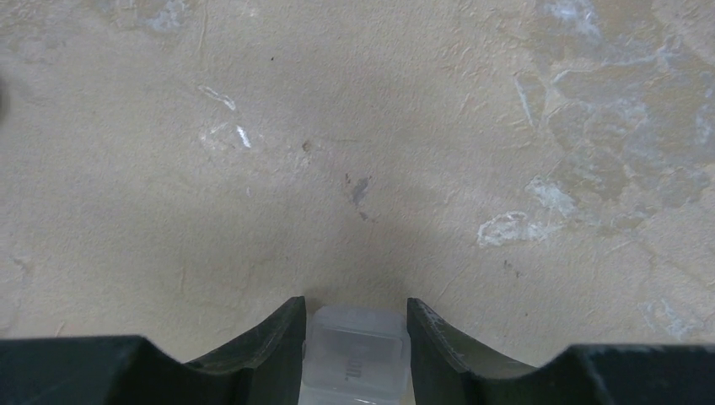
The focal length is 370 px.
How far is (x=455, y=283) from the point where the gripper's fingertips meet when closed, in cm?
4.2

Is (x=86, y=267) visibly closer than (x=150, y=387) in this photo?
No

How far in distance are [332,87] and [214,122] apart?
5.1cm

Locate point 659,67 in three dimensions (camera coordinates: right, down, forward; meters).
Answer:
(0.115, -0.054, 0.140)

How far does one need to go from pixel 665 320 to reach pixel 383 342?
0.122 meters

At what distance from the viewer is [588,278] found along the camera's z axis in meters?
0.151

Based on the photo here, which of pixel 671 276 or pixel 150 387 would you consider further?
pixel 671 276

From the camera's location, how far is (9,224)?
0.162 metres

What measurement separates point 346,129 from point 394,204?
0.036m

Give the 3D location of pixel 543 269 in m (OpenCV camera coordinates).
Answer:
(0.075, 0.026, 0.152)

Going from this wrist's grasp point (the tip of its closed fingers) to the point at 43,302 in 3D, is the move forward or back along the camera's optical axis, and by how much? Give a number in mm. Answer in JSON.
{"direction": "forward", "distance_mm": 19}

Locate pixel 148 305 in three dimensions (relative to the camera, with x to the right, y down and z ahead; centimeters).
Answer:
(-9.7, 4.4, 16.3)

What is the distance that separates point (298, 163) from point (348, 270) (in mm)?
50

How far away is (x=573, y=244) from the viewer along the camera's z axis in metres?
0.150

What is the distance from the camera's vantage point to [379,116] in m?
0.148

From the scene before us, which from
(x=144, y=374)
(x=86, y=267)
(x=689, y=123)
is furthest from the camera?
(x=86, y=267)

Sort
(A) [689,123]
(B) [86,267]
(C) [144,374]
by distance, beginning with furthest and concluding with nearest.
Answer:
(B) [86,267]
(A) [689,123]
(C) [144,374]

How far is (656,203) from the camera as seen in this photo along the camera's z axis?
5.77 inches

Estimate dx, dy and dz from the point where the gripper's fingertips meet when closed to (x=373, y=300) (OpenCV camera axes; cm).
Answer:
(0.7, 0.4, 1.1)

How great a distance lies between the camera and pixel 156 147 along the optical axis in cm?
15.4

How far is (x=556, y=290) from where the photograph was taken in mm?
153

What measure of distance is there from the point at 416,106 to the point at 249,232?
87mm

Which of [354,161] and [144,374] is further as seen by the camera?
[354,161]

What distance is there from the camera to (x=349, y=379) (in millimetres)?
128

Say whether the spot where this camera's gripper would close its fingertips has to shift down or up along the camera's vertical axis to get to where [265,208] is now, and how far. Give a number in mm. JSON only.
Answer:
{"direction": "up", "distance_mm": 35}

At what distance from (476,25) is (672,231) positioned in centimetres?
11.5

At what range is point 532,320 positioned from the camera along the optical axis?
0.155m
